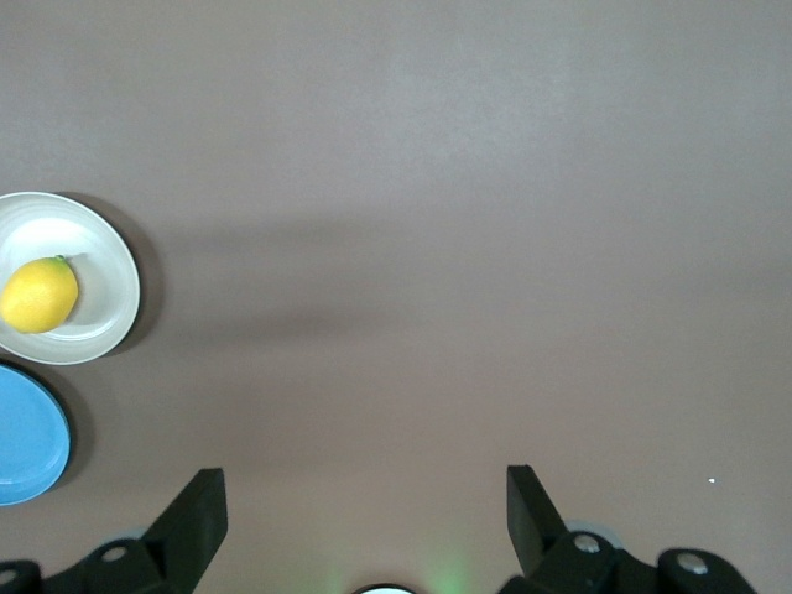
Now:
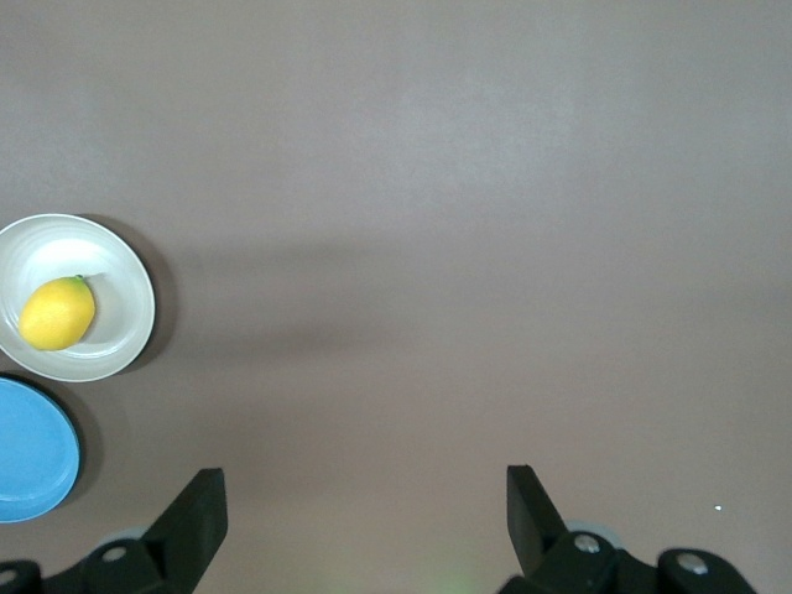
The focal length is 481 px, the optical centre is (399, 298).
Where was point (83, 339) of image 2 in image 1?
[67, 321]
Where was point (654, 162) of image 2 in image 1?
[653, 131]
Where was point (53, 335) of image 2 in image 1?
[36, 318]
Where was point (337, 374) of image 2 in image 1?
[328, 353]
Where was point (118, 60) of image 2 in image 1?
[89, 26]
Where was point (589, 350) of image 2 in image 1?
[585, 327]
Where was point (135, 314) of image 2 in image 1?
[120, 295]
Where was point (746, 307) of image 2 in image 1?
[746, 281]
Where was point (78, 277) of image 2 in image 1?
[59, 258]
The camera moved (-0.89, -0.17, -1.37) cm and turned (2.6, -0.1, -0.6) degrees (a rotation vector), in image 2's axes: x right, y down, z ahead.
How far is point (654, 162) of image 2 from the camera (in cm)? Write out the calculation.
Same point in image 1: (653, 131)
Lens distortion: small
Without the rotation = (653, 131) rotated by (-2.6, 0.1, 0.6) degrees = (652, 158)
Parallax in y = 158 - 162 = -4 px, too small to triangulate
Estimated depth ≈ 55.3 cm
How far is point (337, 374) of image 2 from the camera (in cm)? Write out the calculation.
Same point in image 1: (328, 353)
Lens distortion: small
Without the rotation = (328, 353) rotated by (-2.6, 0.1, 0.6) degrees = (328, 374)
Parallax in x = 328 - 337 = -9 px, too small to triangulate
Estimated depth ≈ 60.2 cm
